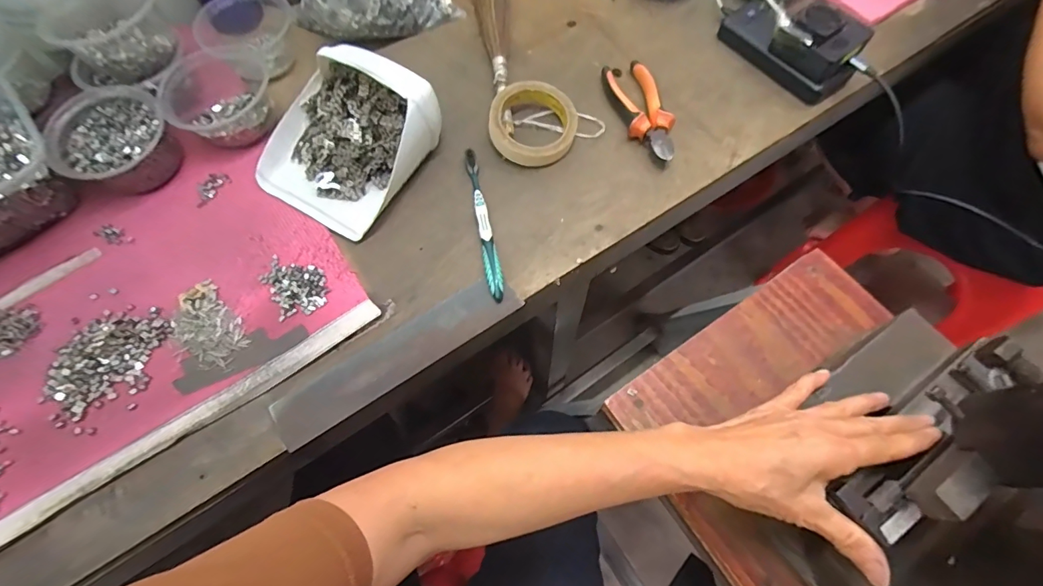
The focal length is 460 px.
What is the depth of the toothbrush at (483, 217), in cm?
48.6
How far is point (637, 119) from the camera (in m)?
0.529
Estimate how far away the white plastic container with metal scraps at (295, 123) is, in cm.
49.6
